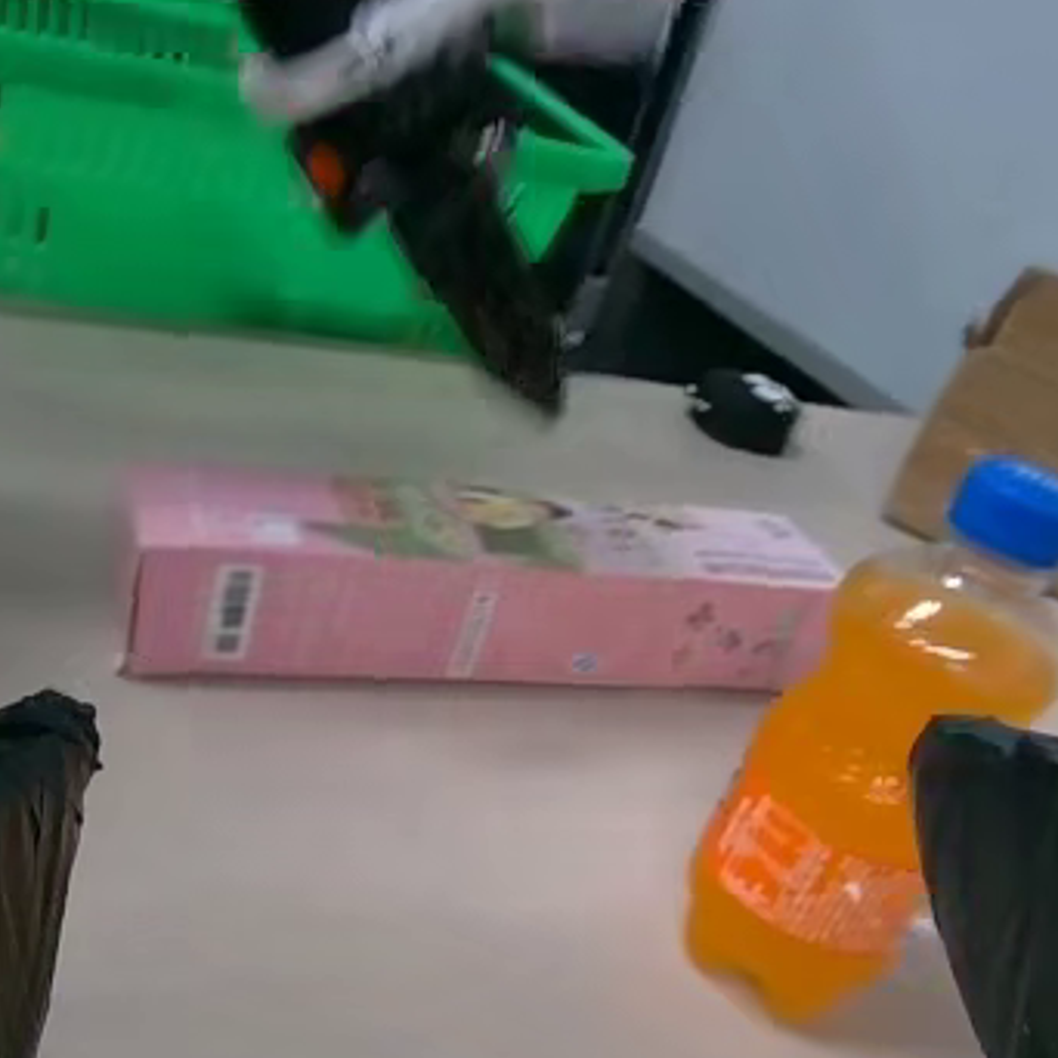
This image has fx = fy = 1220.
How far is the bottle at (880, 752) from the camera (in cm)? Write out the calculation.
Physical span ≈ 14.6 cm
Edge pixels: (745, 976), (1049, 473)
Apparent span = sqrt((1049 - 745)^2 + (976 - 473)^2) = 588 px
Depth = focal length * physical span / apparent span = 1220 * 14.6 / 588 = 30.3 cm
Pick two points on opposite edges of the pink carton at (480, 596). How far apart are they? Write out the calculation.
Physical span ≈ 6.9 cm
Edge pixels: (479, 679), (483, 487)
Apparent span = sqrt((483 - 479)^2 + (679 - 487)^2) = 192 px
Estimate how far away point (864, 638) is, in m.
0.287
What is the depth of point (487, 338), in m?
0.370
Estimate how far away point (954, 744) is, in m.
0.096
